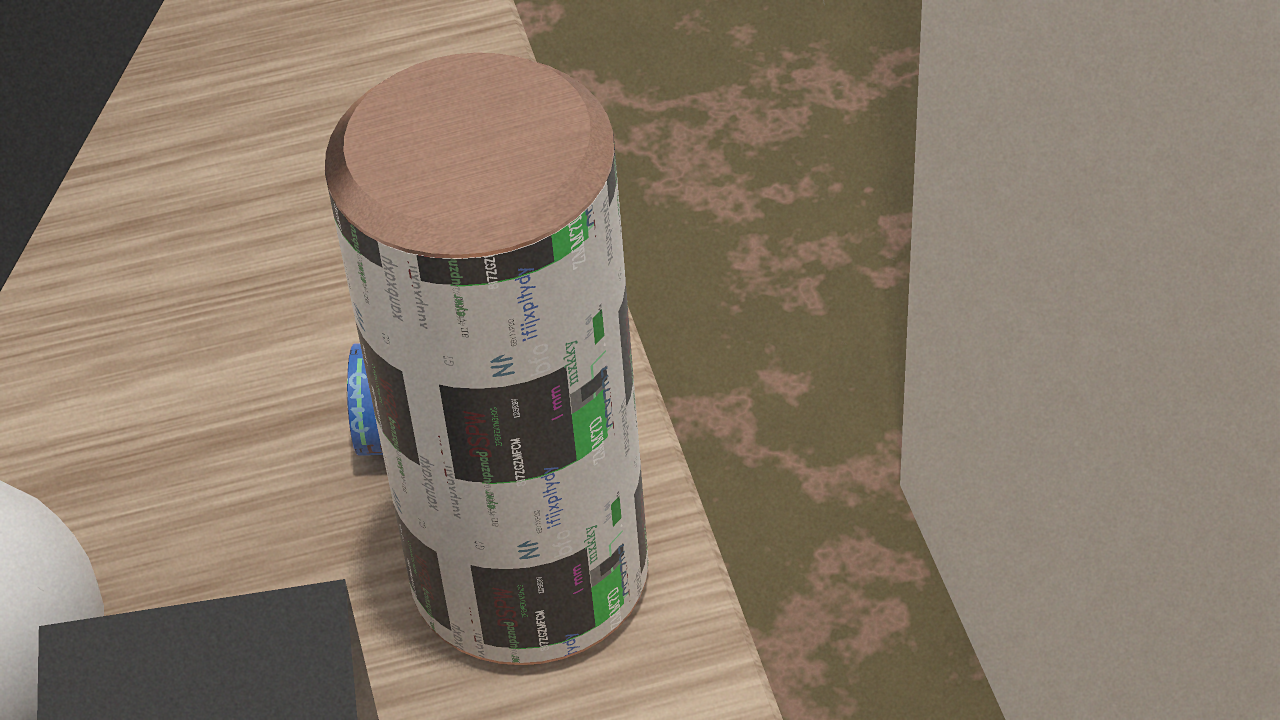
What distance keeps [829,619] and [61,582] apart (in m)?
1.124

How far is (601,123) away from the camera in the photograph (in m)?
0.438

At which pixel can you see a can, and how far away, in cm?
(497, 348), 43.9 cm

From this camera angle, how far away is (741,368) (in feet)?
5.642

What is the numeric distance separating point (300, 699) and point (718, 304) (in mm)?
1333

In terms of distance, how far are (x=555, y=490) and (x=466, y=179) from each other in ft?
0.247

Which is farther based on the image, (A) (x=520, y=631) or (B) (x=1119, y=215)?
(B) (x=1119, y=215)

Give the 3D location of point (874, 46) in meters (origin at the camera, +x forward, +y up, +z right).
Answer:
(1.944, 0.254, 0.190)

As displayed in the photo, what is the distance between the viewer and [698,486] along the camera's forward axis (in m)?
1.650

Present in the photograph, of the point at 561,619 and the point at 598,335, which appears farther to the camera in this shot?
the point at 561,619

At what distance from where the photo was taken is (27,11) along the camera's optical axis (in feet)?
2.215

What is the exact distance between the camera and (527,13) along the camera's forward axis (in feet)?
6.544

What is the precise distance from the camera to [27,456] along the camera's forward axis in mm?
566

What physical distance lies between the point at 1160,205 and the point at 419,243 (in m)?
0.680

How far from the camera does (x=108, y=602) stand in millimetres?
536

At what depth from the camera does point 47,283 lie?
60.4 cm

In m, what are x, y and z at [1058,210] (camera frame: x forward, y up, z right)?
(1.181, 0.074, 0.206)

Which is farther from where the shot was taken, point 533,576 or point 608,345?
point 533,576
